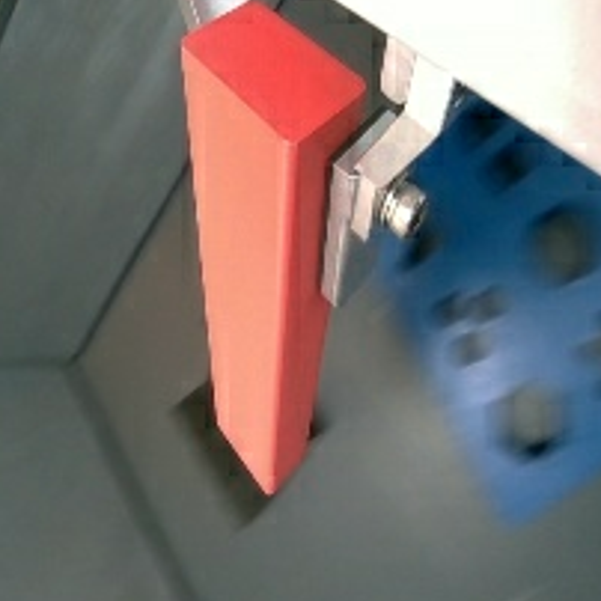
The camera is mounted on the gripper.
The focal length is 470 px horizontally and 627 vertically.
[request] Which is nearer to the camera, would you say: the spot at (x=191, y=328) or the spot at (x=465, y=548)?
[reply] spot at (x=465, y=548)
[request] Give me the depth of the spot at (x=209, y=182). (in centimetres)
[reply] 12.9
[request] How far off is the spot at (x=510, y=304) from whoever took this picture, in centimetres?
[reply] 34.7
